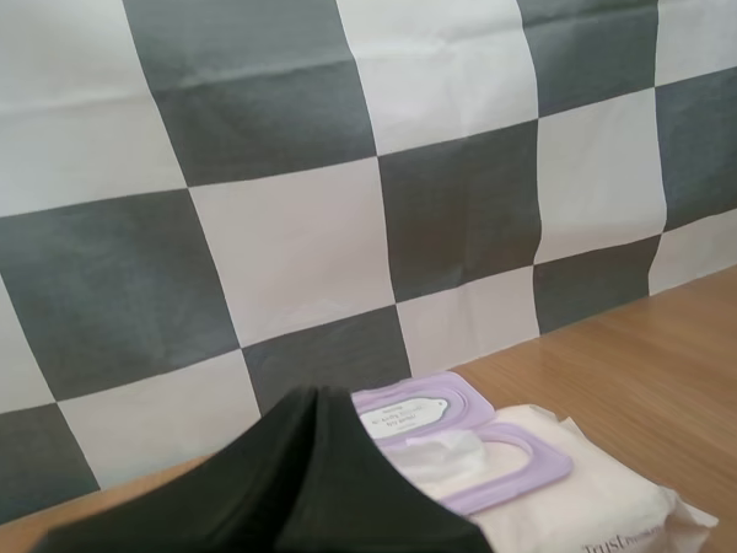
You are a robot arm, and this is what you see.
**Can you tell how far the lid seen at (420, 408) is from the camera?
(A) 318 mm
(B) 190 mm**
(A)

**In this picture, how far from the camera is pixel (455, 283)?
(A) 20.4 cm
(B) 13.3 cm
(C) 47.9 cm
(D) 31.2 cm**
(C)

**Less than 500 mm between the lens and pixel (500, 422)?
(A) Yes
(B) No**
(A)

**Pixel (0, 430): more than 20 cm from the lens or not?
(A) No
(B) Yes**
(B)

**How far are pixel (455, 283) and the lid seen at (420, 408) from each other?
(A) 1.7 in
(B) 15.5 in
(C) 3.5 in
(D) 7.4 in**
(D)

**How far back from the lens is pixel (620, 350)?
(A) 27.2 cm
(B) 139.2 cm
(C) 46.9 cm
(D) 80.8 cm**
(C)

